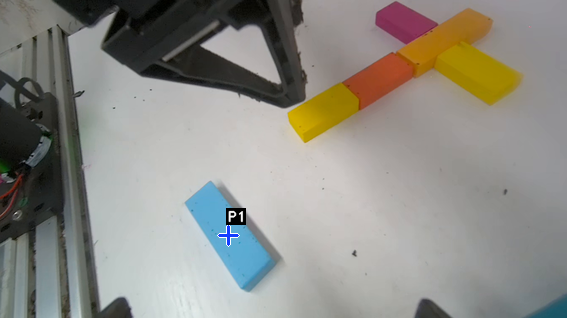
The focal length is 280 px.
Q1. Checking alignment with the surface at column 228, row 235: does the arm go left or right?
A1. left

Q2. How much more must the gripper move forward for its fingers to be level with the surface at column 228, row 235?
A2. 105 millimetres

